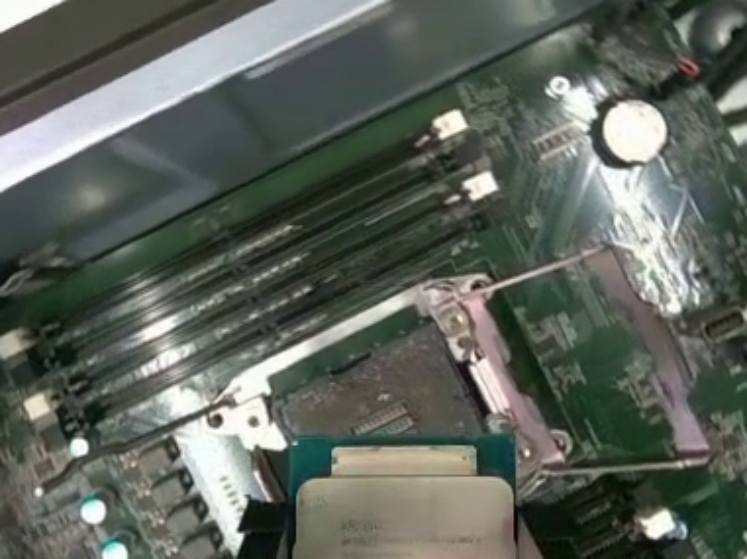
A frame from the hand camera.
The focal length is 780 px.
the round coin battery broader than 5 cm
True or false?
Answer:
false
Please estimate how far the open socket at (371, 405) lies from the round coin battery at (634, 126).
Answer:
My estimate is 12.2 cm.
